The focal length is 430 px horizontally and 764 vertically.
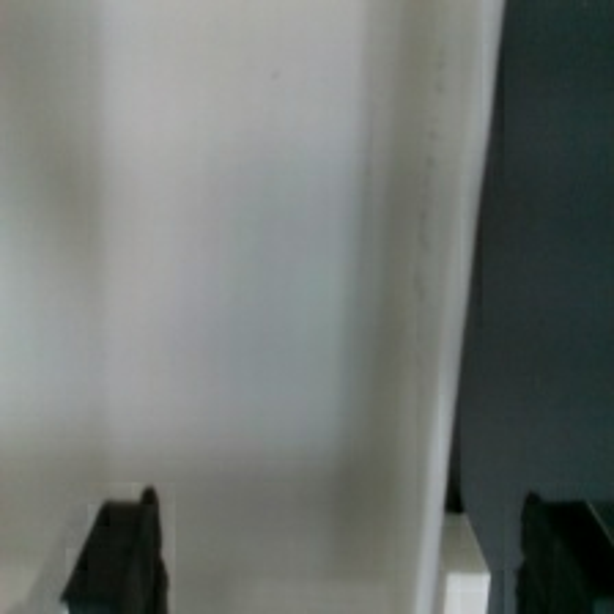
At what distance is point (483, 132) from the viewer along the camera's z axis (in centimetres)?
20.4

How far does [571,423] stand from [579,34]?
11.0 centimetres

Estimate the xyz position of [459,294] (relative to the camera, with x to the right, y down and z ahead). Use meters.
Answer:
(0.073, -0.002, 0.215)

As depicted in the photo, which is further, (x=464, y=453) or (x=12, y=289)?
(x=464, y=453)

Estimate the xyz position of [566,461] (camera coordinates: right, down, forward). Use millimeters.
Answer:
(136, 48, 232)

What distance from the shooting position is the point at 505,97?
0.202 meters

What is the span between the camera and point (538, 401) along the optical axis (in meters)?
0.227

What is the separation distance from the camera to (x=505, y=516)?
23.5 centimetres

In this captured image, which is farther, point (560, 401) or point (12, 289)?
point (560, 401)

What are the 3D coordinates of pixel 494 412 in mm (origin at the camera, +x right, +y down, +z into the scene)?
(95, 32, 226)

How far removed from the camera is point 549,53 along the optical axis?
0.201 m

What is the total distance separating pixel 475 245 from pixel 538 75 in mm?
52

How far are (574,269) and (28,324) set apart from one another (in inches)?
10.37

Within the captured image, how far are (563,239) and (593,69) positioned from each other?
4.6 centimetres

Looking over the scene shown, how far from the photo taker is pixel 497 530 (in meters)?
0.236

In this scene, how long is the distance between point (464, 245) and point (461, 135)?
0.030 meters

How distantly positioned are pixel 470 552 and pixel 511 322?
6.8cm

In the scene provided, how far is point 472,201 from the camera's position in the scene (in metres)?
0.208

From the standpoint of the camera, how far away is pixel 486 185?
0.208m

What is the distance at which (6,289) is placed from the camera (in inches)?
7.88
